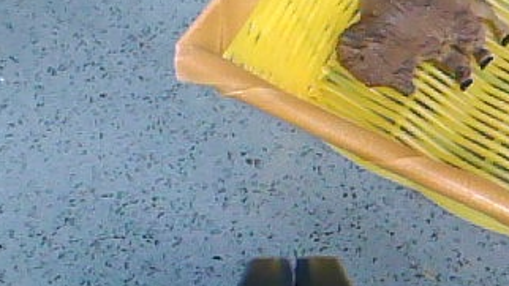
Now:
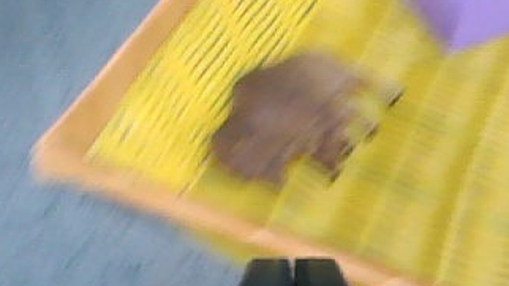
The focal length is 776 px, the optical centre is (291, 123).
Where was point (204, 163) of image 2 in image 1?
[331, 60]
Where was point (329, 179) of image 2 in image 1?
[460, 86]
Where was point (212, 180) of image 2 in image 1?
[339, 81]
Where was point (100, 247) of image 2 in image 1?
[225, 133]
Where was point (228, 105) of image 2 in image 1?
[357, 1]
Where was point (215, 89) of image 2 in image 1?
out of view
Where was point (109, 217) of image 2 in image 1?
[234, 103]
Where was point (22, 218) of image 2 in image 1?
[150, 97]
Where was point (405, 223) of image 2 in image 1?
out of view
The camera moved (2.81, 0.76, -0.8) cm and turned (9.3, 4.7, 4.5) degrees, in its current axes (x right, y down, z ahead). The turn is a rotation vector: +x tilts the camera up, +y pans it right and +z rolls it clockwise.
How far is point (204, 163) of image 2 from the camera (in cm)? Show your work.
Match in image 1: (331, 60)
Lens distortion: small
With the camera's turn undone = (331, 60) rotated by (-9.3, -4.7, -4.5) degrees = (267, 186)
Shift in x = 267 − 204 = 63 px
Pixels from centre = 267 − 291 = -24 px
Depth = (focal length × move right − pixels from centre × move ahead) ÷ shift = (776 × 2.81 − (-24) × (-0.8)) ÷ 63 = (2180.56 − 19.2) ÷ 63 = 2161.36 ÷ 63 = 34.3 cm
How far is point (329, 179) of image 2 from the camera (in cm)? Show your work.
Match in image 1: (460, 86)
Lens distortion: small
With the camera's turn undone = (460, 86) rotated by (-9.3, -4.7, -4.5) degrees = (396, 201)
Shift in x = 396 − 329 = 67 px
Pixels from centre = 396 − 291 = 105 px
Depth = (focal length × move right − pixels from centre × move ahead) ÷ shift = (776 × 2.81 − 105 × (-0.8)) ÷ 67 = (2180.56 − (-84)) ÷ 67 = 2264.56 ÷ 67 = 33.8 cm
